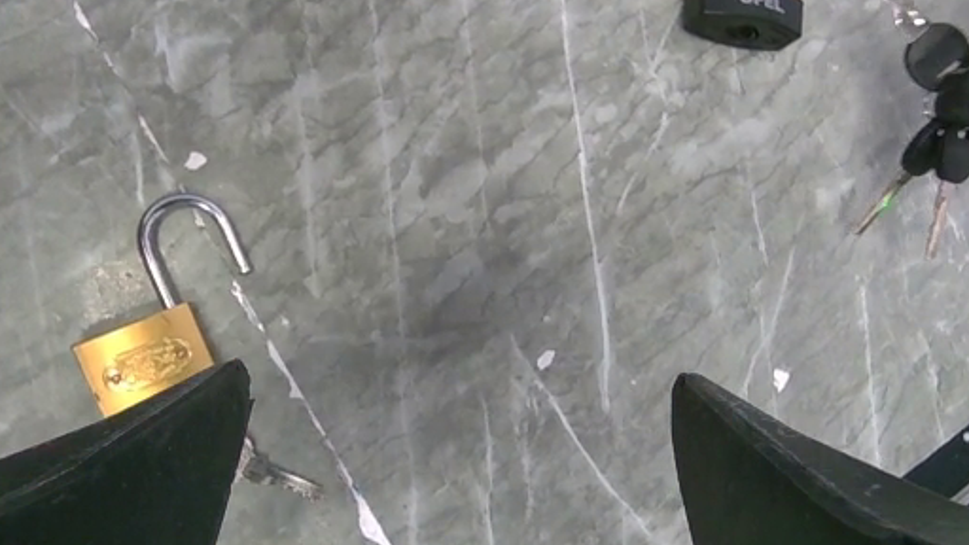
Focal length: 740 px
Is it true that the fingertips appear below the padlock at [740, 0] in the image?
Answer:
yes
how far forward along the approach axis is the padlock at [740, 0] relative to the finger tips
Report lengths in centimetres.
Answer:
18.5 cm
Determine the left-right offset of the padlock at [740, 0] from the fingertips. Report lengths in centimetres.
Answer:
9.9 cm to the right
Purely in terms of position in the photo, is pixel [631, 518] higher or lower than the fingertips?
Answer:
lower
